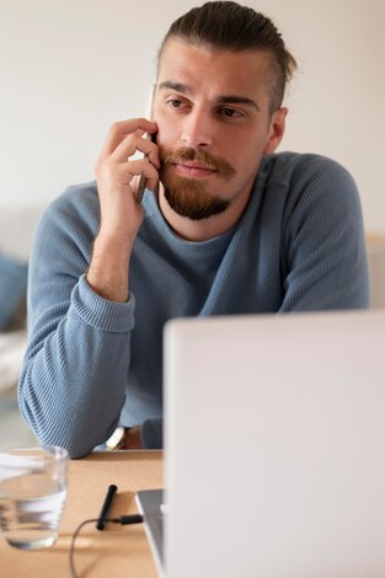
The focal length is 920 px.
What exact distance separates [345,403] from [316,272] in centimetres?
89

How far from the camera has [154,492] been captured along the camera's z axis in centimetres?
106

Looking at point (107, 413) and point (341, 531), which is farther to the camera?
point (107, 413)

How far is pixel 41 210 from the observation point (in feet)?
12.0

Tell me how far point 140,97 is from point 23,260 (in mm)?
850

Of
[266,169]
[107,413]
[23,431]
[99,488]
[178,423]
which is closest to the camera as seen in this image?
[178,423]

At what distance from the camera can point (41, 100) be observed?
383cm

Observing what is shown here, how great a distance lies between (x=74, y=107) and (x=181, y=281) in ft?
7.58

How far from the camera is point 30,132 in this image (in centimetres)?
385

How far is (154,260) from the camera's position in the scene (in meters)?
1.69

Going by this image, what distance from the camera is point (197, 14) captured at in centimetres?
170

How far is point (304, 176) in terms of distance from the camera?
174 cm

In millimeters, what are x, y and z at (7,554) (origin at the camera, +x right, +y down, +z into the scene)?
(-184, 264, 916)

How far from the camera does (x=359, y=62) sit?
3780mm

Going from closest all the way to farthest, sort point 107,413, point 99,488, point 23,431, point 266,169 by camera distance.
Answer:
point 99,488, point 107,413, point 266,169, point 23,431

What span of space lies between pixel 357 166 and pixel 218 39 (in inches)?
90.6

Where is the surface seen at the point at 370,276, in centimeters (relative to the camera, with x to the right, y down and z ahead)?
(69, -5, 357)

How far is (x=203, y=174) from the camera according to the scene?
1.64 m

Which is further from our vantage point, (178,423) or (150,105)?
(150,105)

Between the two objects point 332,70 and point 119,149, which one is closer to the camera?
point 119,149

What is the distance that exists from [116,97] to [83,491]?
2.90 m

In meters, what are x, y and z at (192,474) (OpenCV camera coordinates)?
(0.00, 0.15, 0.73)

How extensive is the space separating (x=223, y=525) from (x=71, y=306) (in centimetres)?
75
